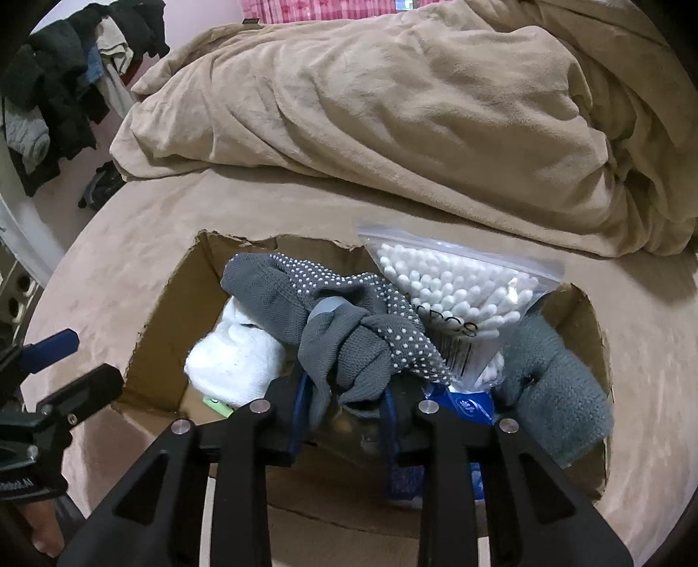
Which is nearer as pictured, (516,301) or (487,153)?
(516,301)

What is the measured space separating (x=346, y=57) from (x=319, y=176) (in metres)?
0.142

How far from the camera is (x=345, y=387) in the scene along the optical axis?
0.298 feet

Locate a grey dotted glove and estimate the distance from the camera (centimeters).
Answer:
[349,314], 9.7 centimeters

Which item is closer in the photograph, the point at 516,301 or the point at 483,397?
the point at 516,301

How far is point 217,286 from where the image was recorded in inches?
7.27

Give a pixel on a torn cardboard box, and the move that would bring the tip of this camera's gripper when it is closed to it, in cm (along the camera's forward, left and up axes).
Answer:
(161, 314), offset (0.3, 11.0, 2.0)

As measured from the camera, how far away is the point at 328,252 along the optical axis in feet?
0.469

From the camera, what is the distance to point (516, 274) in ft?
0.265

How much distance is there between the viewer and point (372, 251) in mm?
116

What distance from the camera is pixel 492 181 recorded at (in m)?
0.203

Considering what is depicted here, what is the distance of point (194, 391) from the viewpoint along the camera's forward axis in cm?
15.9

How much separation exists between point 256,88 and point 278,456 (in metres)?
0.341

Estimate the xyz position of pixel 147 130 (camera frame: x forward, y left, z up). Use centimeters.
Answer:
(31.7, 34.7, 27.3)

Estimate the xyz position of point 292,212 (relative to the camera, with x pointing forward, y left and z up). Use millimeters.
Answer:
(267, 54, 76)

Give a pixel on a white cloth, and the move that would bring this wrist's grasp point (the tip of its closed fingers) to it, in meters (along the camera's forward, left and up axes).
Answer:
(237, 353), offset (-0.018, 0.049, 0.006)

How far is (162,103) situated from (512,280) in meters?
0.518

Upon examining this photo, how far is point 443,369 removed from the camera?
0.088m

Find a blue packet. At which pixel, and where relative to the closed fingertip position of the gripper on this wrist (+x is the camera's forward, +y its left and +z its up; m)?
(467,403), offset (-0.013, -0.060, -0.022)

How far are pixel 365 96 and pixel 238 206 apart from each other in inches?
7.19

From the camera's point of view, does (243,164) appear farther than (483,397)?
Yes
